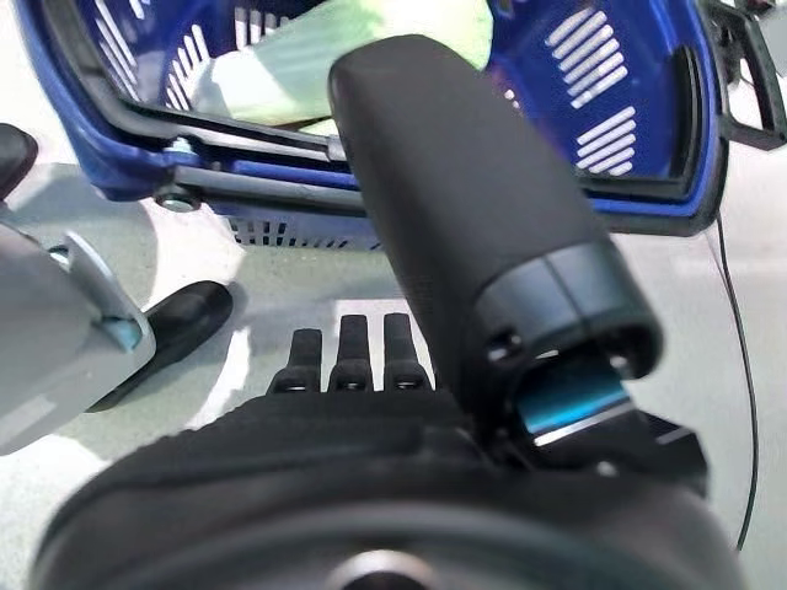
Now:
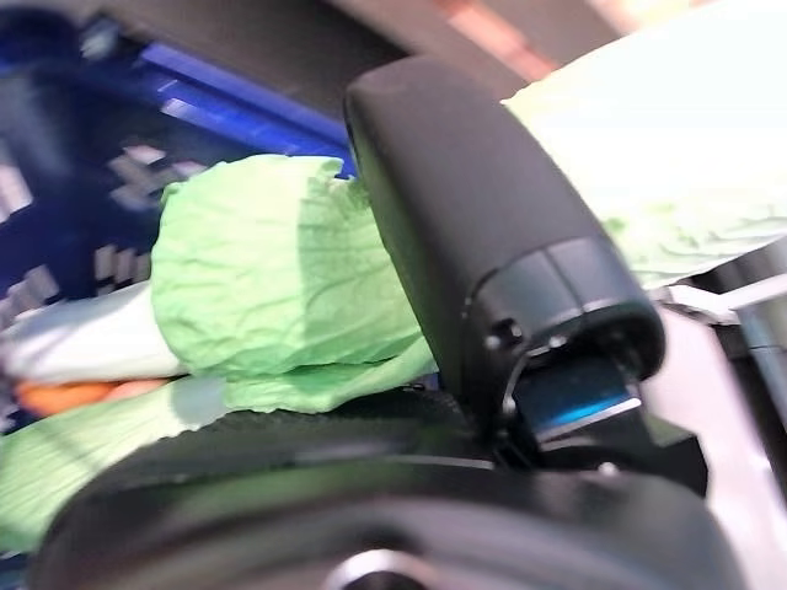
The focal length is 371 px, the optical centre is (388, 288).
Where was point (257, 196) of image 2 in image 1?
out of view
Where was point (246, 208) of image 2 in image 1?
out of view
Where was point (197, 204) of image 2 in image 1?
out of view
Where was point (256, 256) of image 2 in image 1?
out of view
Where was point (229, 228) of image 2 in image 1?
out of view
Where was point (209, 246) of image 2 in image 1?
out of view
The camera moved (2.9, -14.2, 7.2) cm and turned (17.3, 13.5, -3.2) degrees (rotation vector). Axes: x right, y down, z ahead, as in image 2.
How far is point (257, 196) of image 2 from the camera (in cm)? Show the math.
In image 1: out of view, so can't triangulate
Estimated depth ≈ 11.2 cm
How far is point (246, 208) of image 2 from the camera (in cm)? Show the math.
In image 1: out of view, so can't triangulate
Estimated depth ≈ 11.1 cm
